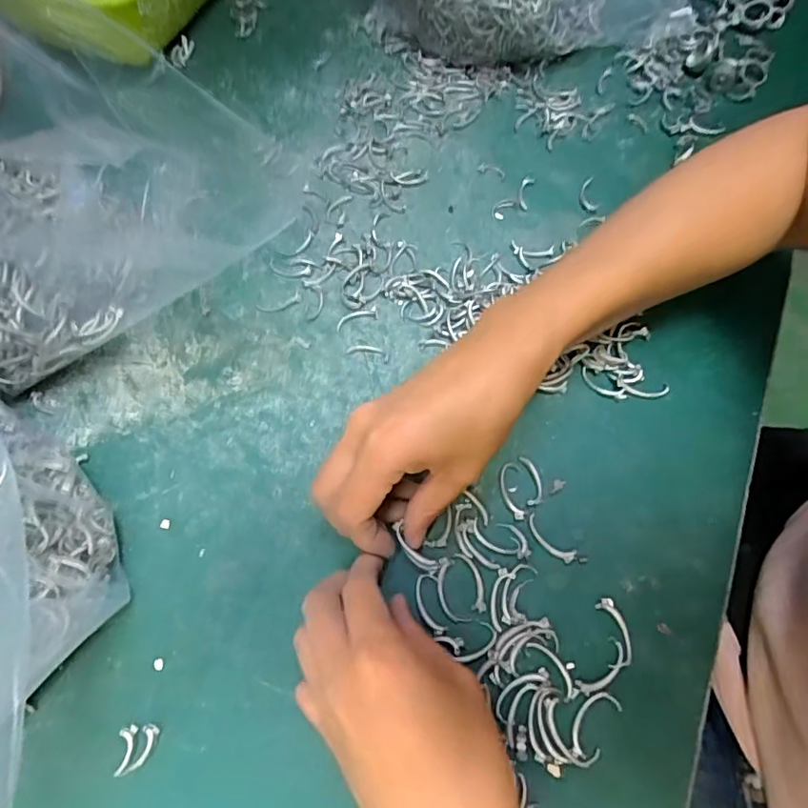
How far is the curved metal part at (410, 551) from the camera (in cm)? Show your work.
Opposite edges: (393, 523), (431, 568)
Actual size ≈ 3.1 cm
Size in the image = √((431 − 393)² + (568 − 523)²) = 59 px
Focal length ≈ 550 px
Depth = focal length × actual size ÷ size in the image = 550 × 3.1 ÷ 59 = 28.9 cm
